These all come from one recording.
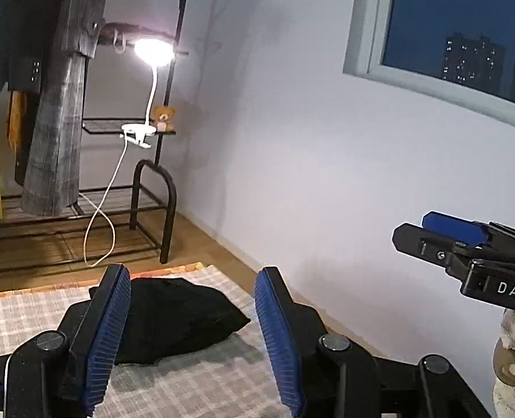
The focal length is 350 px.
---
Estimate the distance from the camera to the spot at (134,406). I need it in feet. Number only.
1.6
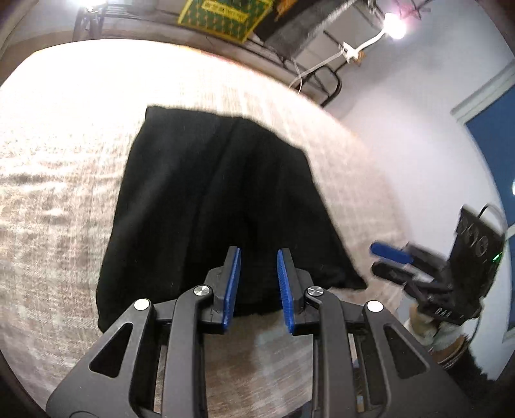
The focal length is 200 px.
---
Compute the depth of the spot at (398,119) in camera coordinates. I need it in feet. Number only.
3.5
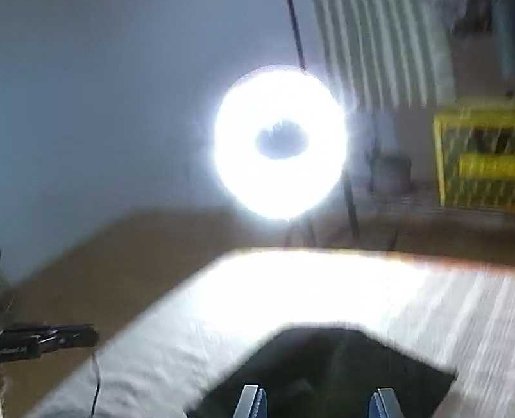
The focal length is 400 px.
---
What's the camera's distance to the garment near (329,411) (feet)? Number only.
1.3
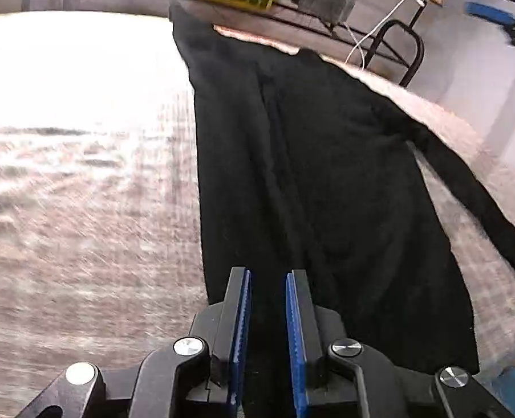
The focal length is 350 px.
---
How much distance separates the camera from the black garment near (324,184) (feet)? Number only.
1.3
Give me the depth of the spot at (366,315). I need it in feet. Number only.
1.0
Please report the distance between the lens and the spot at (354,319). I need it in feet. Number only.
1.0
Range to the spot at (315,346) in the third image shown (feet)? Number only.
1.6
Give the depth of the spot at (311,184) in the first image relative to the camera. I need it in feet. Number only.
4.6
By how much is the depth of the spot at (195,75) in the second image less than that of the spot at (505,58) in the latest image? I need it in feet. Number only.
3.0
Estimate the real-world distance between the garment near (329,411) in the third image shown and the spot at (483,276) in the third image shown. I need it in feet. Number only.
1.1
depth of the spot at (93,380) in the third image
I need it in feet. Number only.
1.9
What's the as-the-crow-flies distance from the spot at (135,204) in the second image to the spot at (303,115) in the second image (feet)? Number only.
1.5
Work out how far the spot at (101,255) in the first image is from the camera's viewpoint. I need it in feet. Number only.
4.7
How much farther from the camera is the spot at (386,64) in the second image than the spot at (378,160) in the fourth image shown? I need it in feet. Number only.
2.0
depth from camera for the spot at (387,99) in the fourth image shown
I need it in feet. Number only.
1.9
